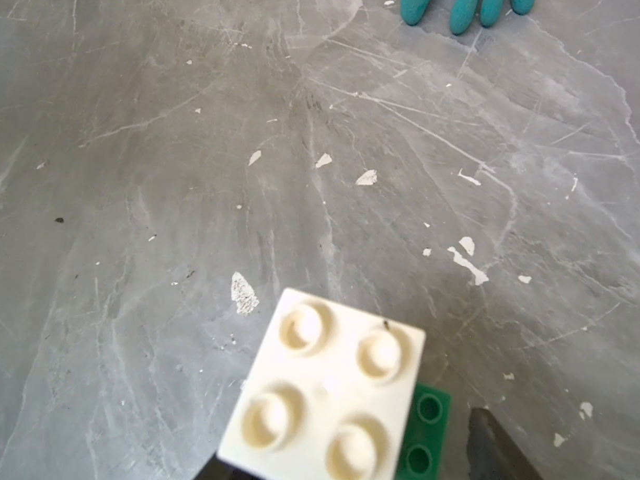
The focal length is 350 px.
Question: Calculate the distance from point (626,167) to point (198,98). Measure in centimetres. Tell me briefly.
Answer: Just about 26.8 centimeters.

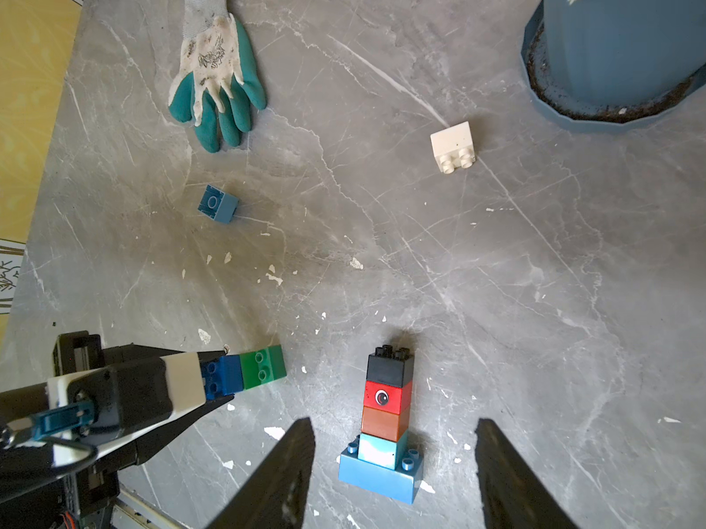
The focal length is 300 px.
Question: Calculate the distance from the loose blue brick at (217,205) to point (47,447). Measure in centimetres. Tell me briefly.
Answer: Just about 25.7 centimeters.

